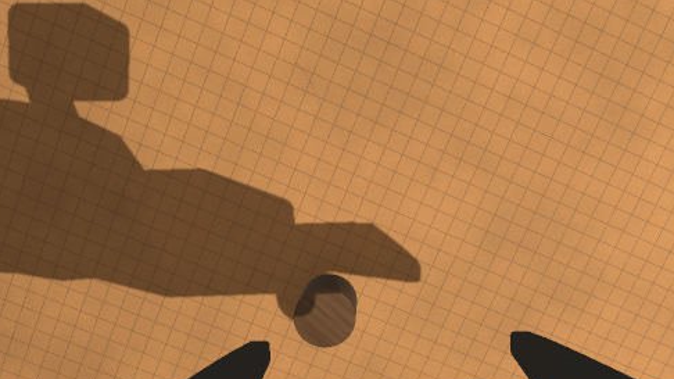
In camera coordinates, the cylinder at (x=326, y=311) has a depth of 18 cm.
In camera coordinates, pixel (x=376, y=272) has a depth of 20 cm.
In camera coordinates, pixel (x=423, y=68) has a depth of 19 cm.
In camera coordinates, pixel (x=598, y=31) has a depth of 19 cm.
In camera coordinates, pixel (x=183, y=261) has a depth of 21 cm.
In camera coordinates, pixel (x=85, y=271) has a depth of 22 cm.
